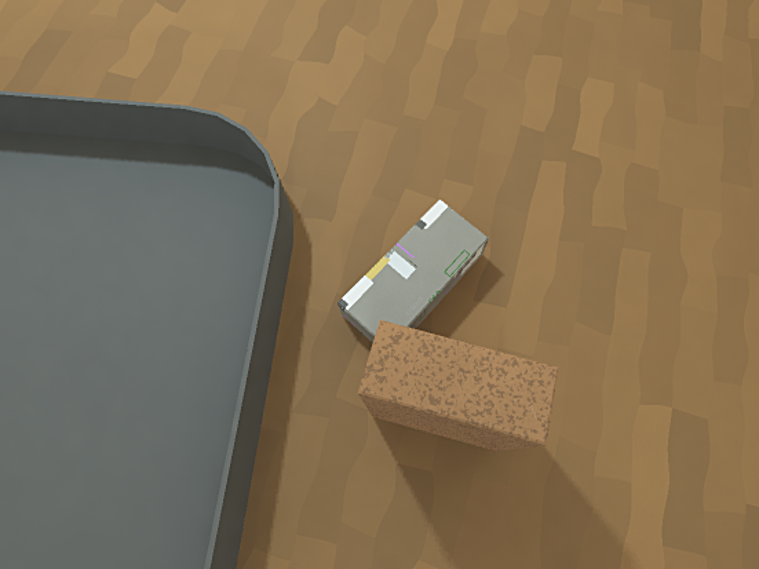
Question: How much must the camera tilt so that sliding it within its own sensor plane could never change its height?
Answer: 18 degrees

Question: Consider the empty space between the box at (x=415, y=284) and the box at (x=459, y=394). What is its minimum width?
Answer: 0.4cm

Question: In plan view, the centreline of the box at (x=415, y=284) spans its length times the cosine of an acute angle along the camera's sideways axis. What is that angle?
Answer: 47 degrees

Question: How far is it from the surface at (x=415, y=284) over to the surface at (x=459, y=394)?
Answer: 9.7cm

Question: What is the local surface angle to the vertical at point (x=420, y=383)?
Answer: 90 degrees

